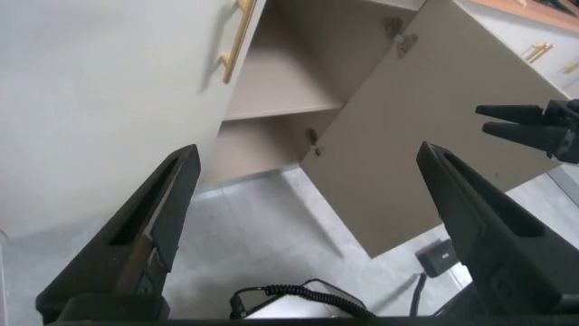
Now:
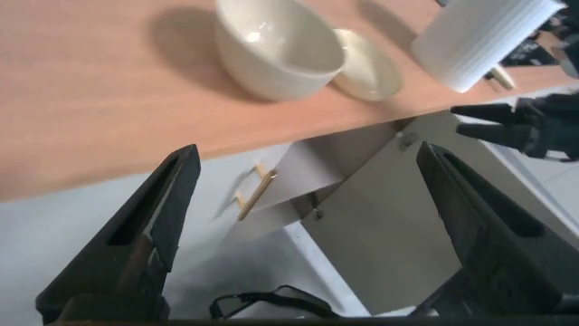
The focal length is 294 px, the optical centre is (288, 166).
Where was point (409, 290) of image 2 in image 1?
[419, 215]
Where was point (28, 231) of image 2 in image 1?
out of view
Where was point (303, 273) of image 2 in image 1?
[305, 218]
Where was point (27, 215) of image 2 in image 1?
out of view
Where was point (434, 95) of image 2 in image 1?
out of view
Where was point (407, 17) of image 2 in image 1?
out of view
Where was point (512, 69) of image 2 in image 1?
out of view
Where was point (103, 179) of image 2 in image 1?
out of view
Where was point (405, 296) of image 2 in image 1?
[415, 224]
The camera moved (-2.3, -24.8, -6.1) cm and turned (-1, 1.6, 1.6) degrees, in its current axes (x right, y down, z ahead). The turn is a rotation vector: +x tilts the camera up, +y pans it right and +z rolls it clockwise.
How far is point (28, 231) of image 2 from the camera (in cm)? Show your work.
Same point in image 1: out of view, so can't triangulate
Estimated depth ≈ 27.8 cm
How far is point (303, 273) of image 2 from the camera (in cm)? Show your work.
Same point in image 1: (305, 218)
Lens distortion: small
With the camera's turn undone = (305, 218) rotated by (1, -1.6, -1.6) degrees = (298, 212)
Disparity in y = 212 - 273 = -61 px
Pixels from centre = 212 - 166 = 46 px
Depth = (focal length * move down - pixels from centre * move ahead) / disparity = (294 * (-24.8) - 46 * (-6.1)) / (-61) = (-7291.2 - (-280.6)) / (-61) = -7010.6 / (-61) = 114.9 cm
